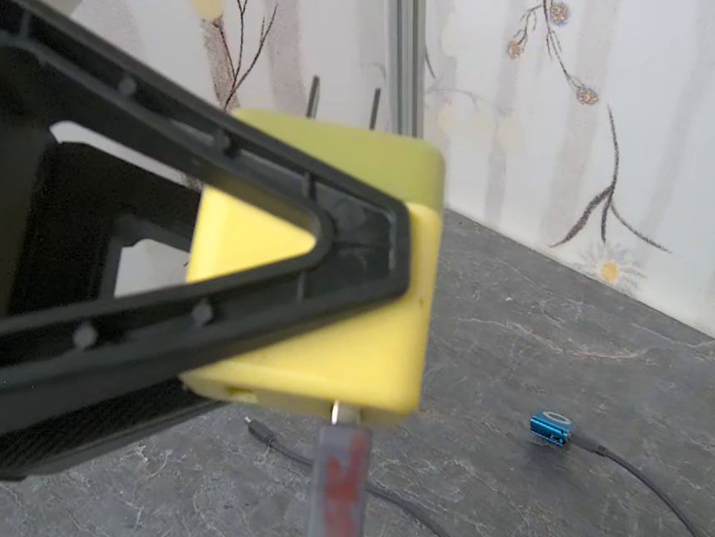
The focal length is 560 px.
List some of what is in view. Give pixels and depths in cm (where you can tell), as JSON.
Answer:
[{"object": "USB plug", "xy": [337, 503]}, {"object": "yellow charger", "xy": [325, 345], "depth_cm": 8.4}]

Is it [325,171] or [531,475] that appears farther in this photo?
[531,475]

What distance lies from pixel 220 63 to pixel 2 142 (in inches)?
23.58

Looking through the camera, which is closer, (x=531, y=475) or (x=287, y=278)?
(x=287, y=278)

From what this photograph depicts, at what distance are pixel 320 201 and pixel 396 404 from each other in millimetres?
31

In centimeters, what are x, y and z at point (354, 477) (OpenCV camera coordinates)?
(-0.1, 3.0, 8.5)

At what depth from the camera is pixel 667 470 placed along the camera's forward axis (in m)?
0.45

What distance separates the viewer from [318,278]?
3.34 inches

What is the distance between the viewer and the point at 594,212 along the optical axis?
26.04 inches

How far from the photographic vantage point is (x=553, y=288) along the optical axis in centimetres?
65.0

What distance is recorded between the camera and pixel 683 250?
0.60m

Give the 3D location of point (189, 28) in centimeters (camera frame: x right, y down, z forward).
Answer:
(-17.7, -23.3, 59.7)

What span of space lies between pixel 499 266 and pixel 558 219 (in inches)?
3.57

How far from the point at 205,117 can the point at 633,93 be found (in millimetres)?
596

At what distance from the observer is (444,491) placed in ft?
1.45

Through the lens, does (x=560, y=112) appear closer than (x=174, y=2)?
No

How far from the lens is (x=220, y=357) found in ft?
0.26

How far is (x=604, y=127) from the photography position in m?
0.62
